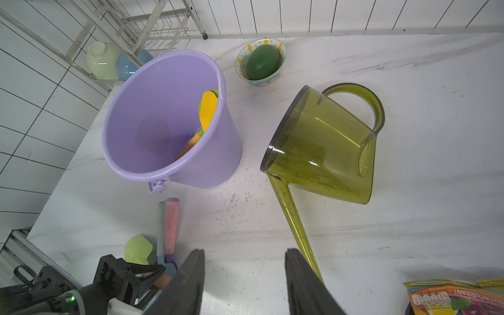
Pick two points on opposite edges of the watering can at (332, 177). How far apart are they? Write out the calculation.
True size ≈ 16.6 cm
Edge pixels: (270, 142), (370, 199)
Size in pixels = √((370 - 270)² + (199 - 142)²) = 115 px
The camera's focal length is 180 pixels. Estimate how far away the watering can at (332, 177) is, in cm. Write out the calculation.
Distance from the camera = focal length · true size / size in pixels = 180 · 16.6 / 115 = 26.0 cm
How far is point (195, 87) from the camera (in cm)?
34.6
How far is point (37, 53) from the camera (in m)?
0.488
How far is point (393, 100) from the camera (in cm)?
35.4
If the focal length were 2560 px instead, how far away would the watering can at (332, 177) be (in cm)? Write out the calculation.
Distance from the camera = focal length · true size / size in pixels = 2560 · 16.6 / 115 = 369.5 cm
